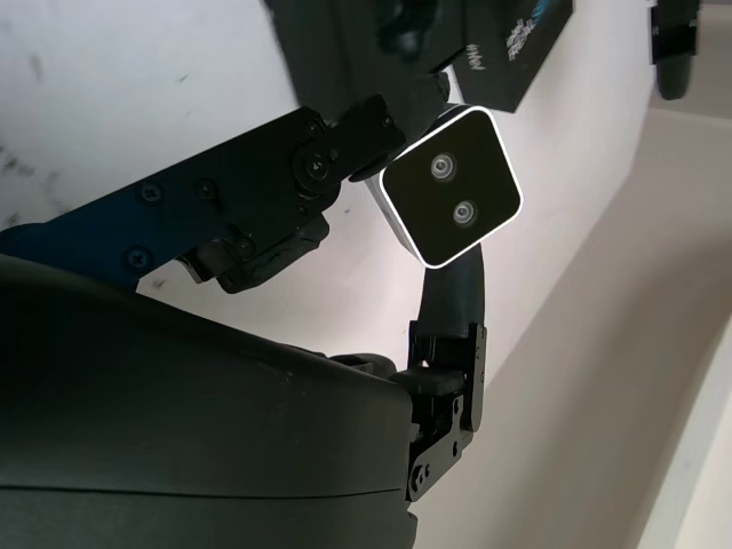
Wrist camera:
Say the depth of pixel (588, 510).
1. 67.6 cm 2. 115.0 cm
1.
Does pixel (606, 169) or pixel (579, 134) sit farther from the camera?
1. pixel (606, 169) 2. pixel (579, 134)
1.
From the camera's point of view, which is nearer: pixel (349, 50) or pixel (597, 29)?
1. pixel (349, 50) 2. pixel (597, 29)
1.
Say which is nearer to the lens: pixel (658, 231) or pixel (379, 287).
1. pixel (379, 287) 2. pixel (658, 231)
1.
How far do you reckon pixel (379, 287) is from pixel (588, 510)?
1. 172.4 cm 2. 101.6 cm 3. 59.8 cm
3.
